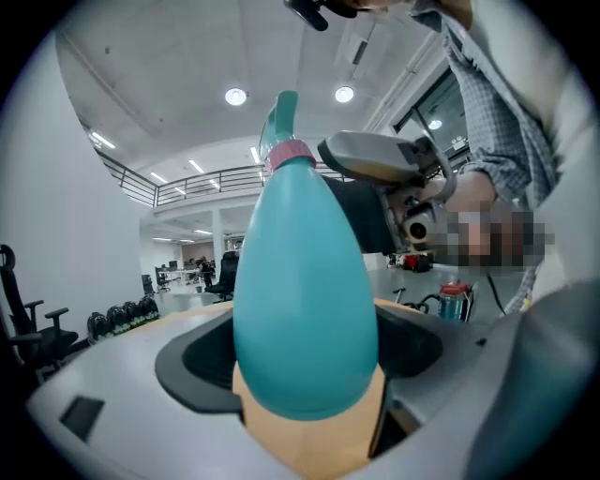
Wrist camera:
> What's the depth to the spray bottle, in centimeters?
5.4 centimetres
